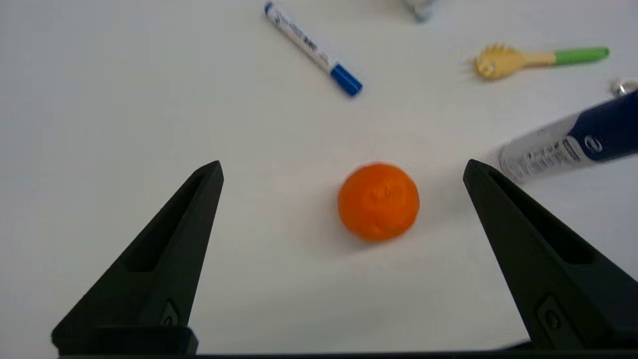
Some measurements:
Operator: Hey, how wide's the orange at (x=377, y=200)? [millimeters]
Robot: approx. 71 mm
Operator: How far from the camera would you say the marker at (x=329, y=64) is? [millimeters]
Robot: approx. 357 mm
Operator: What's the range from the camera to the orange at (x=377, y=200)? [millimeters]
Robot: approx. 276 mm
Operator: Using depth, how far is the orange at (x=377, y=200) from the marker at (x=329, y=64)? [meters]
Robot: approx. 0.173 m
